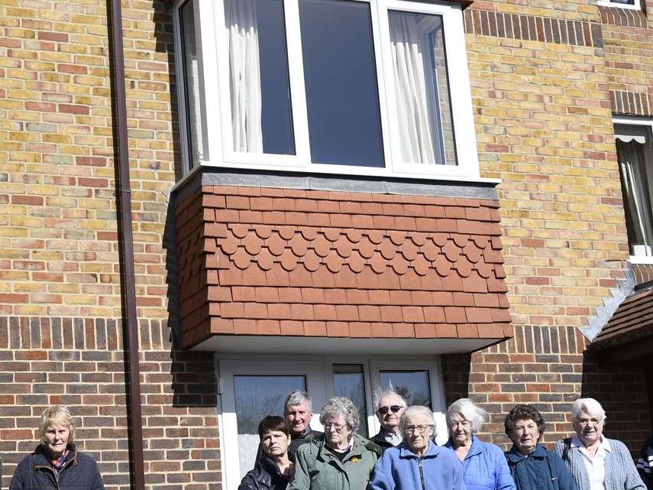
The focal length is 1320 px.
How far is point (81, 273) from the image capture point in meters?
11.1

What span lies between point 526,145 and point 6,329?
5.61 m

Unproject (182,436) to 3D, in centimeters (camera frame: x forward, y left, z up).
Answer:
(1108, 122, -163)

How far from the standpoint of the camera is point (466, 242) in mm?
11933

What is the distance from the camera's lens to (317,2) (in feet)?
40.0

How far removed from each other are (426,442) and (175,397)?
3322 millimetres

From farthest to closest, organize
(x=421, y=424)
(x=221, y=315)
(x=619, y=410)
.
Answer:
1. (x=619, y=410)
2. (x=221, y=315)
3. (x=421, y=424)

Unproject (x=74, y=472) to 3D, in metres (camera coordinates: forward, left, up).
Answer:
(8.28, 1.61, -1.45)

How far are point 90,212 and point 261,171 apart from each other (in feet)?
4.97

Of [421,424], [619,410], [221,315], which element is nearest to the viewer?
[421,424]

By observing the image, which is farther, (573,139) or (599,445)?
(573,139)

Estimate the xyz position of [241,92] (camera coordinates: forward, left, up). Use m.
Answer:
(11.71, 0.75, 1.35)

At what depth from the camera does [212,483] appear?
1105 centimetres

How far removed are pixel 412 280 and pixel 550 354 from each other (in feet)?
6.84

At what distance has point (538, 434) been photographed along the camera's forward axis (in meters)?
9.10

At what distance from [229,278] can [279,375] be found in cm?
135

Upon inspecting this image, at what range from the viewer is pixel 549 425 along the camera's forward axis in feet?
41.4

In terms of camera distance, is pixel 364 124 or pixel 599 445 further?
pixel 364 124

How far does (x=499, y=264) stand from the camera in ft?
39.6

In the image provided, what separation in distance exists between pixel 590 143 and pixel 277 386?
440 cm

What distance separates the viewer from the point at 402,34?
12.6 metres

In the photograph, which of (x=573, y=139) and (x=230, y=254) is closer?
(x=230, y=254)

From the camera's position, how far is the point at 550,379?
505 inches
